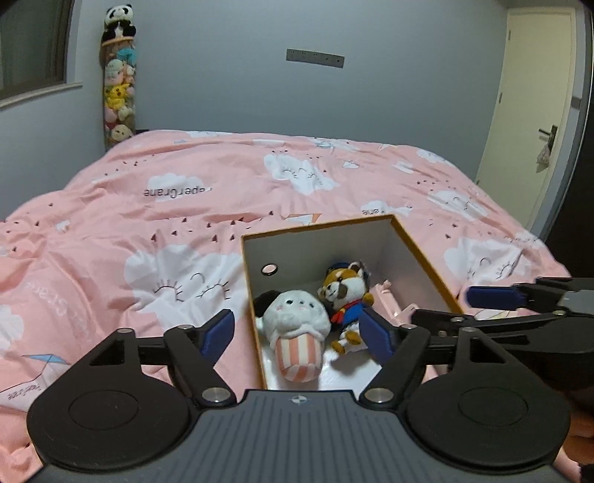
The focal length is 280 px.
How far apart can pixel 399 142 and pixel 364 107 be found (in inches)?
16.73

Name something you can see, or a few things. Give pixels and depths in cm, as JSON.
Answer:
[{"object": "pink cloud-print bedspread", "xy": [148, 230], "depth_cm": 43.4}, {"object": "red panda plush", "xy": [347, 293], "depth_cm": 35.1}, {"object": "white popcorn plush", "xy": [297, 327], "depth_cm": 30.5}, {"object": "box", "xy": [419, 256], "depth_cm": 32.8}]

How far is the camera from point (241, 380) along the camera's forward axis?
12.08 inches

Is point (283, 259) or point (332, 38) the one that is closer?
point (283, 259)

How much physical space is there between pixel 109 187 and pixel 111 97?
1643 mm

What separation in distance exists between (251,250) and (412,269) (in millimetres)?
217

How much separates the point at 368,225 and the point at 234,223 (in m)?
0.267

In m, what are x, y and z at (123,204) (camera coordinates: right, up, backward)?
(-0.407, 0.099, -0.549)

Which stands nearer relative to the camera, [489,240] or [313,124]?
[489,240]

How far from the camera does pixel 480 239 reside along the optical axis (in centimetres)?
48.0

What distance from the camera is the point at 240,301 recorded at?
406 mm

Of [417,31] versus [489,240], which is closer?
[489,240]

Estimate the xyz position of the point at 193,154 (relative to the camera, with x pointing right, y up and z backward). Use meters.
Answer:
(-0.303, 0.270, -0.734)

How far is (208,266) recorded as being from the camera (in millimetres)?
449

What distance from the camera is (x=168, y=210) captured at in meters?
0.549

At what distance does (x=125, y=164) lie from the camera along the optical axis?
2.687ft

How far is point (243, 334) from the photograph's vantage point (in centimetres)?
36.1

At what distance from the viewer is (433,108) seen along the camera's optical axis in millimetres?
1923
